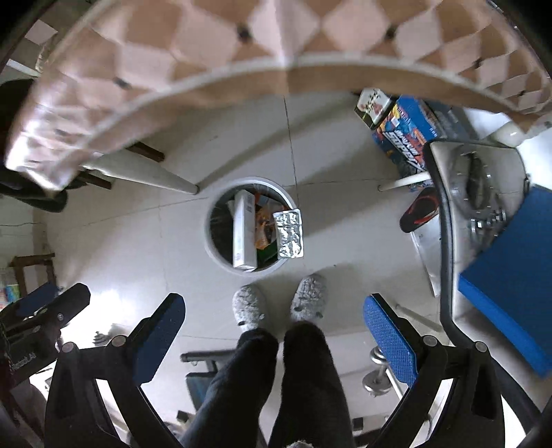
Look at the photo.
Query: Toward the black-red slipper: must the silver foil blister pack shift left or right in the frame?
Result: right
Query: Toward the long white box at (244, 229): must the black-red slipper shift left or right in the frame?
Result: left
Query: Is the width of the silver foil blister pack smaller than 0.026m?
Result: no
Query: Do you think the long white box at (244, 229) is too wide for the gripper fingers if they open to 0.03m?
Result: yes
